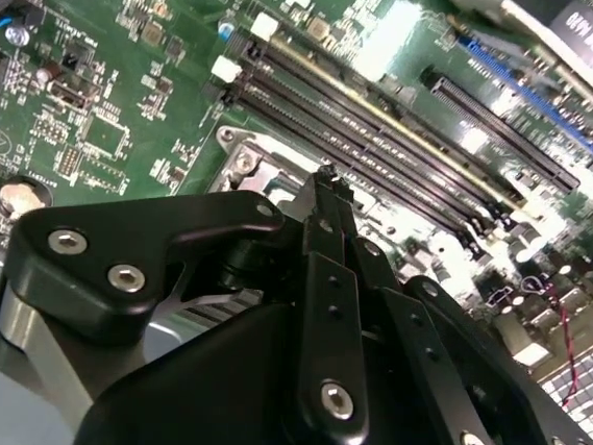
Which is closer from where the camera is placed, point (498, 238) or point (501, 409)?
point (501, 409)

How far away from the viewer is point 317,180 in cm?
14.7

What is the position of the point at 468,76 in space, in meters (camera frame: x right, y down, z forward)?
(0.071, -0.061, 0.170)

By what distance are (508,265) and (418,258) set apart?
2.17 inches

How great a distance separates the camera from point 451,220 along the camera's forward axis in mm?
208

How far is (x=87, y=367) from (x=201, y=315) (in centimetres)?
17.6

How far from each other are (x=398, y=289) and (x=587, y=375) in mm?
167

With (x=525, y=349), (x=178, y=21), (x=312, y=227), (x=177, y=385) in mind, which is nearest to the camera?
(x=177, y=385)

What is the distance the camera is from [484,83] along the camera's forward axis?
0.565 feet

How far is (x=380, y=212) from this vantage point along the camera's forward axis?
0.204 m

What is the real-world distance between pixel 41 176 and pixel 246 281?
139 millimetres

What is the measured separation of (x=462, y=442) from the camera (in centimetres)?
6.4

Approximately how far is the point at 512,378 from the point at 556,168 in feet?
0.425

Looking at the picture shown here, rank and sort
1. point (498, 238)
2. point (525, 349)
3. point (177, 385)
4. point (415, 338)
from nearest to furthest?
point (177, 385), point (415, 338), point (498, 238), point (525, 349)

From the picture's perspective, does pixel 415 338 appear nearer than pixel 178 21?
Yes

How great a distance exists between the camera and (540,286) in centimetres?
21.1

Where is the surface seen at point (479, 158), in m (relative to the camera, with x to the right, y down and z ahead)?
(0.085, -0.030, 0.191)

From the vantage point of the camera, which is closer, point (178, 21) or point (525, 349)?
point (178, 21)

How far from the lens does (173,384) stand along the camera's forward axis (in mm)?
62

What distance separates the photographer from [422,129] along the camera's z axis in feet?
0.559

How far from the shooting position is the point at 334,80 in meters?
0.139

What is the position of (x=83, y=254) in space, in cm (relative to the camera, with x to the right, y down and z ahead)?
(-3.7, 0.6, 7.1)

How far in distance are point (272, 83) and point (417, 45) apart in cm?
6.0
